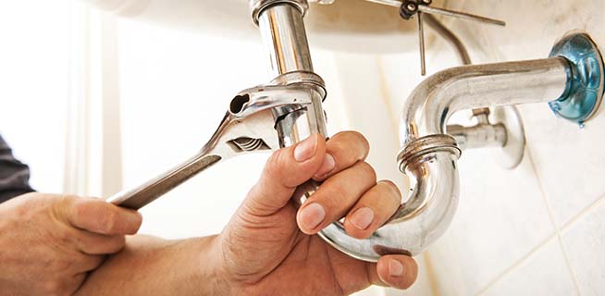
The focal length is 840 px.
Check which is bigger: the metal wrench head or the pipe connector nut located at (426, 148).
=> the metal wrench head
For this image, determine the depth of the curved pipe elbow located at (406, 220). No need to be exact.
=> approx. 54 cm
